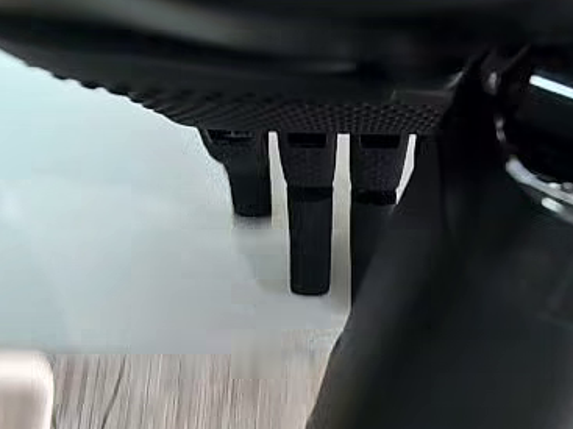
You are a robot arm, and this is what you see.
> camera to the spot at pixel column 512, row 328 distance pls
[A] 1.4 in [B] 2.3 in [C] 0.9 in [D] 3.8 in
[B] 2.3 in
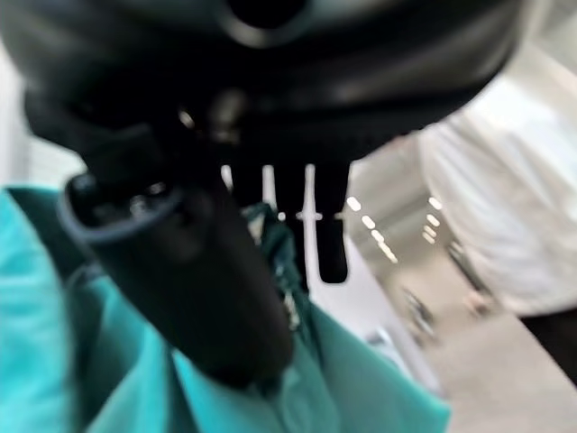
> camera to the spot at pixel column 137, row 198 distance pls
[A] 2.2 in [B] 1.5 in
[A] 2.2 in
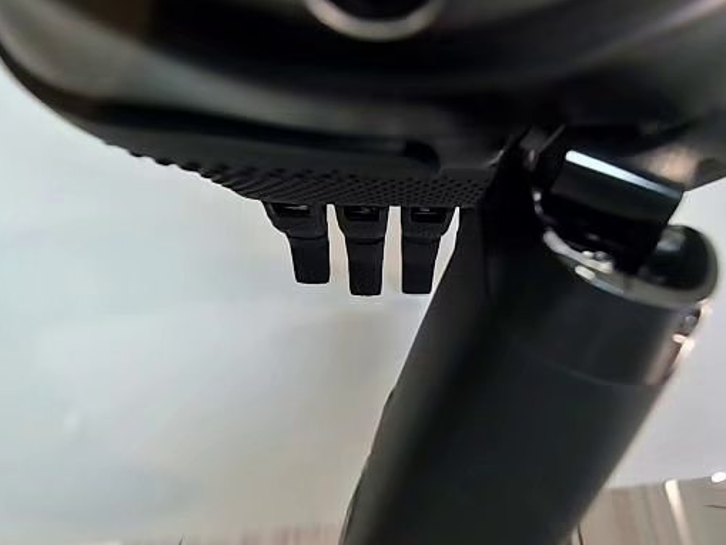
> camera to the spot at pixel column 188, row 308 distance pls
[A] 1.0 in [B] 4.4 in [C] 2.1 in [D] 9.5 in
[D] 9.5 in
